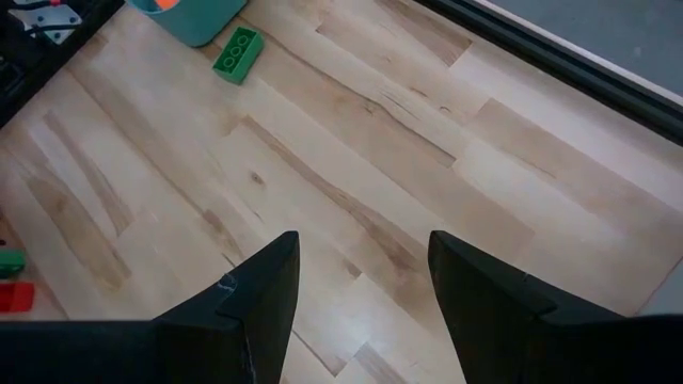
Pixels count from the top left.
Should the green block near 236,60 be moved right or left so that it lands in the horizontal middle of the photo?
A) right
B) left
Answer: A) right
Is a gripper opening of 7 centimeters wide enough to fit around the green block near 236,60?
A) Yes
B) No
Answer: A) Yes
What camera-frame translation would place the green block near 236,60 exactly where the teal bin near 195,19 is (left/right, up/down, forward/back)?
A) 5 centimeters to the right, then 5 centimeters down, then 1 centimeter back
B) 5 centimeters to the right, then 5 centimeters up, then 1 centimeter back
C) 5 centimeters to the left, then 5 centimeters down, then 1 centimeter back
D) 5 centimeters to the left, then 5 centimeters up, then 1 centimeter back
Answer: D) 5 centimeters to the left, then 5 centimeters up, then 1 centimeter back
